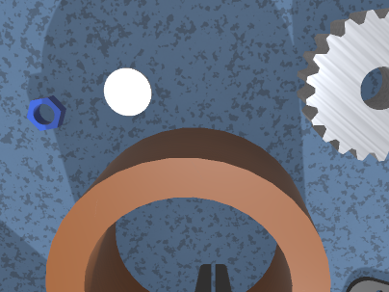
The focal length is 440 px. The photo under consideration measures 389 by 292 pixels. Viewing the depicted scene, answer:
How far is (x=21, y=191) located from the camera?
206 mm

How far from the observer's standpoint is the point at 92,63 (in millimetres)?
189

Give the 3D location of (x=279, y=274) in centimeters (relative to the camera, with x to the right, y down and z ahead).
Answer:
(3.7, 5.6, 18.6)

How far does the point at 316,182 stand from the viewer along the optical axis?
0.195 metres

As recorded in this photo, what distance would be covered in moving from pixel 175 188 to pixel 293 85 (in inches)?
2.83

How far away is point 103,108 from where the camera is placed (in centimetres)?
19.3

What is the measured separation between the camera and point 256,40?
182mm

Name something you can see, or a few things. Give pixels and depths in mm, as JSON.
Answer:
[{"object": "nut", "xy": [37, 116], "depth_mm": 192}, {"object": "coin", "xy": [127, 92], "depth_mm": 189}]

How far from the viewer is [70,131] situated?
197 mm

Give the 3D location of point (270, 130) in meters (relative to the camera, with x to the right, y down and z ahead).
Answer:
(0.033, -0.007, 0.191)

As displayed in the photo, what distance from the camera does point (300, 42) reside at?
0.594ft

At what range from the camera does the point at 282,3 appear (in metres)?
0.178
